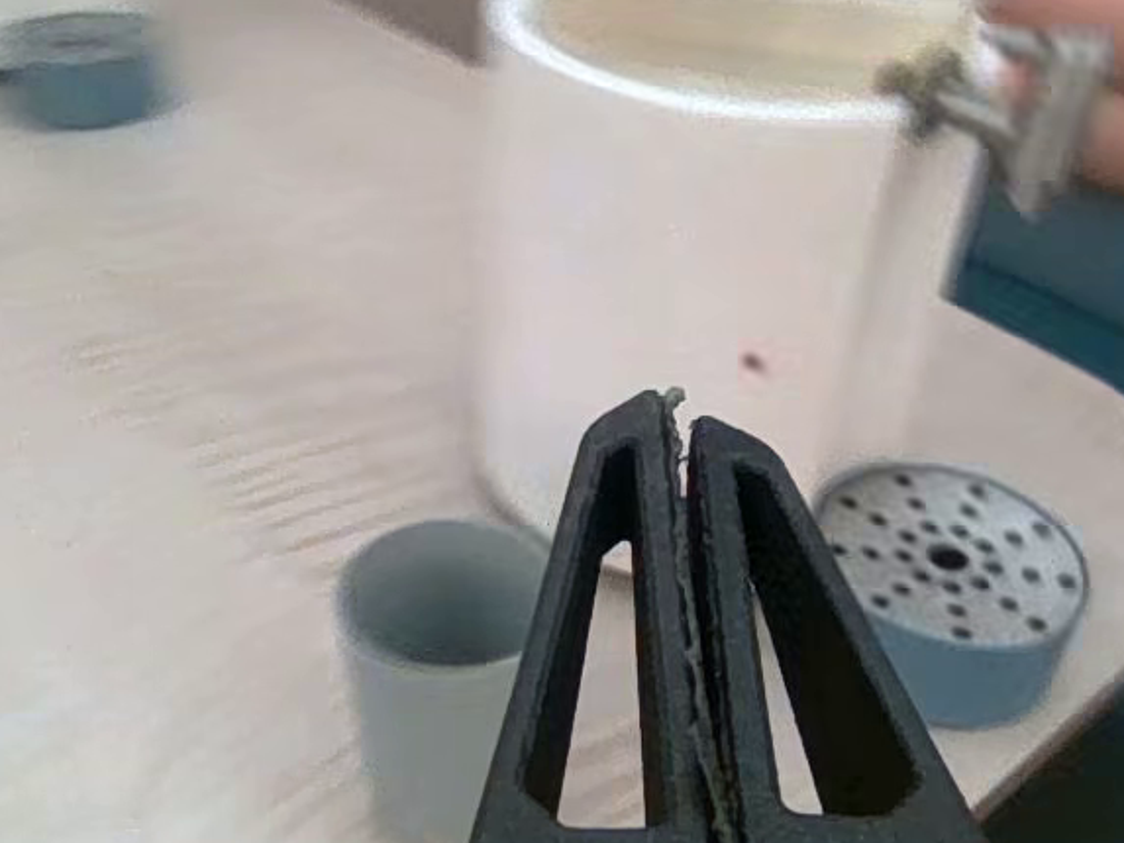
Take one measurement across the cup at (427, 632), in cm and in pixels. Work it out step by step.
Real size ≈ 12.4 cm
Edge pixels: (379, 824), (455, 521)
Apparent size = √((455 - 379)² + (824 - 521)²) = 312 px
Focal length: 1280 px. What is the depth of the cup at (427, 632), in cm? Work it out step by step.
Distance from the camera = focal length · real size / apparent size = 1280 · 12.4 / 312 = 50.9 cm
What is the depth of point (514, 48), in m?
0.515
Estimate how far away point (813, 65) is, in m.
0.468
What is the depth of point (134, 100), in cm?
101.7
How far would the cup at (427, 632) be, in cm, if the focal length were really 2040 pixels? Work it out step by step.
Distance from the camera = focal length · real size / apparent size = 2040 · 12.4 / 312 = 81.1 cm
